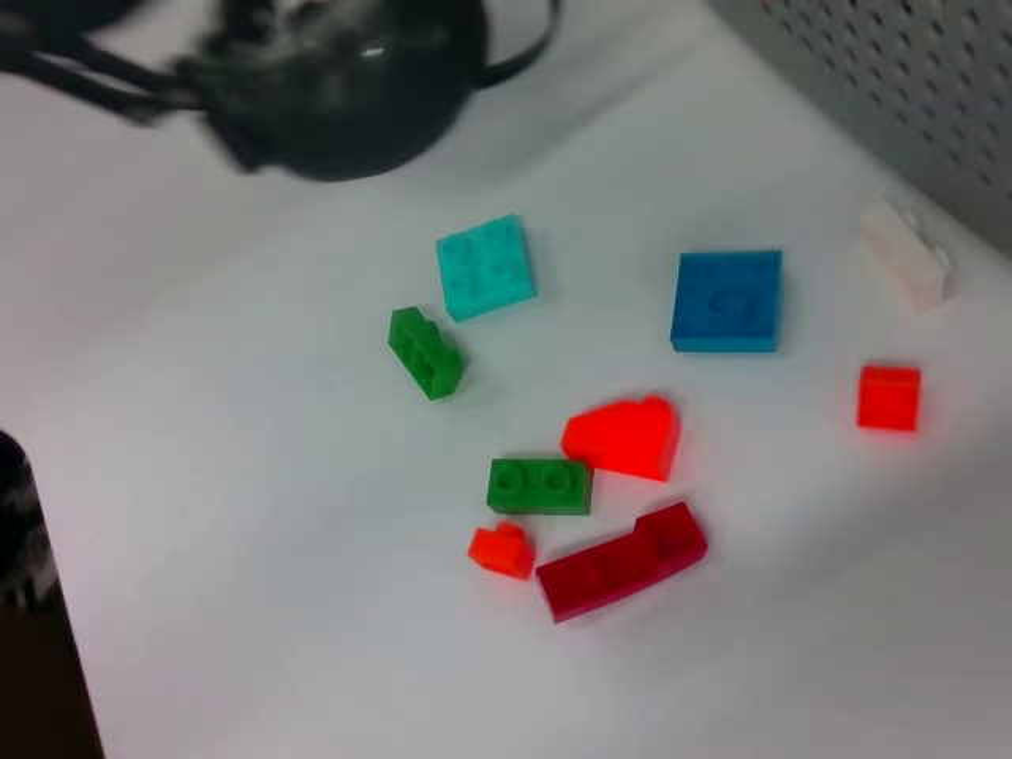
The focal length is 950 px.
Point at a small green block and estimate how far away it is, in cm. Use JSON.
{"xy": [525, 486], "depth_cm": 29.9}
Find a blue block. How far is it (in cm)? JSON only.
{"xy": [729, 291], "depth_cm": 30.3}
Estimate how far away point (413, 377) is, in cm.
34.2
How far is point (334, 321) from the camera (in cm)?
36.5
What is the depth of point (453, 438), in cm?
32.7
